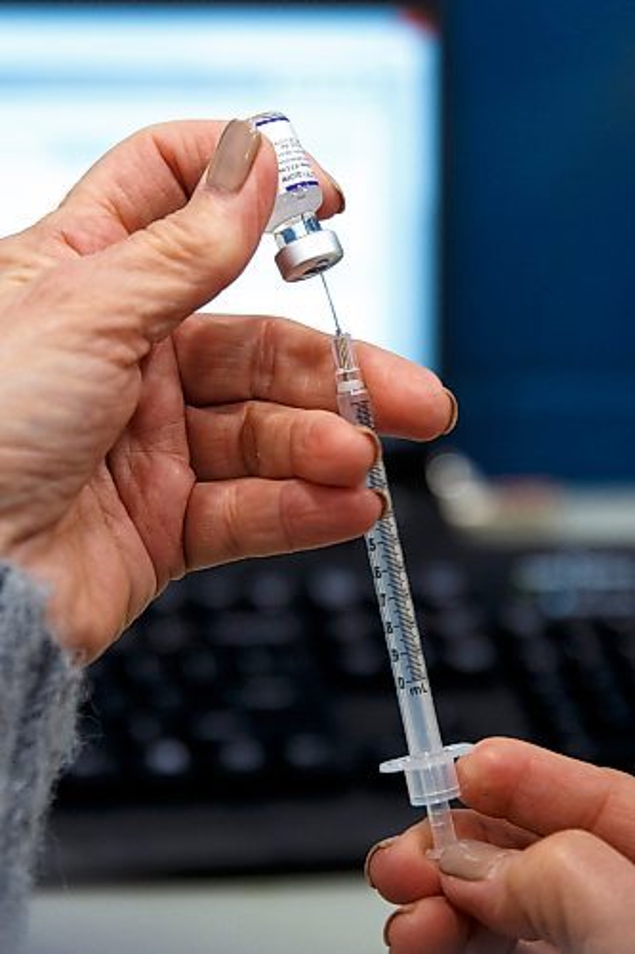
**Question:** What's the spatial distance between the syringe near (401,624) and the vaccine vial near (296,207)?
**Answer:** roughly 88mm

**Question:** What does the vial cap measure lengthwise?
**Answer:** roughly 13mm

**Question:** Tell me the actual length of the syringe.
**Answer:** roughly 119mm

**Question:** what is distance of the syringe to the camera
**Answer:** roughly 494mm

